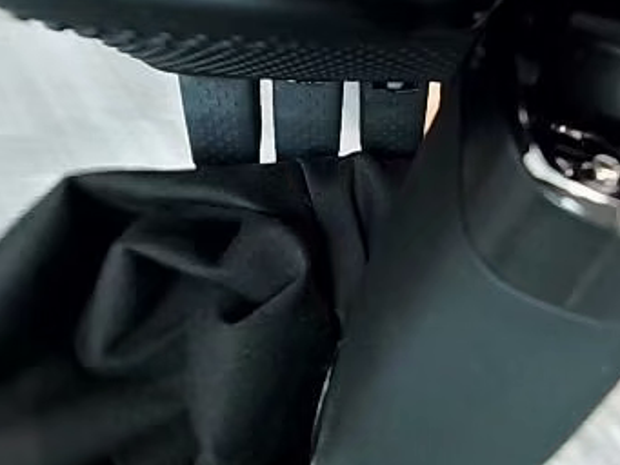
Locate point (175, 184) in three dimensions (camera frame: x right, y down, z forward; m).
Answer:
(-0.025, -0.009, 0.108)

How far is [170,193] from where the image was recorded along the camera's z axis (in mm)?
107

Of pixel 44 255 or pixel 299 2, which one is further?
pixel 44 255

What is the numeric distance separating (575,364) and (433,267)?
0.73 inches

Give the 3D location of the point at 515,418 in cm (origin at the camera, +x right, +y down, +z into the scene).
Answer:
(2.6, 2.3, 6.9)

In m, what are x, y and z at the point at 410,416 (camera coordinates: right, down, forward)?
(0.014, 0.025, 0.076)

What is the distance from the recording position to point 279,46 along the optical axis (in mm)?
72

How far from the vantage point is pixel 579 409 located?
0.065 metres

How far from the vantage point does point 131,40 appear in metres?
0.071

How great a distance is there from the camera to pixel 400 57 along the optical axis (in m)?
0.071

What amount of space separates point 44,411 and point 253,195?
0.052 m

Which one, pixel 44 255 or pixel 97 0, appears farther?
pixel 44 255

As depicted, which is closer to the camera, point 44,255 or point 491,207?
point 491,207

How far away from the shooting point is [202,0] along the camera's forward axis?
58 mm

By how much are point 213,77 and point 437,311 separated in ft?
0.184

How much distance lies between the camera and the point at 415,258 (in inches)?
2.51

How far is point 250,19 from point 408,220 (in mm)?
30

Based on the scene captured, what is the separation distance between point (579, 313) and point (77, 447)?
0.088 meters

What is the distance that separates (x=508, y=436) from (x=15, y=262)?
3.31 inches

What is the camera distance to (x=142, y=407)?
10.3cm

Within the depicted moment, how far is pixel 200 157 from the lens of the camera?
0.112 metres
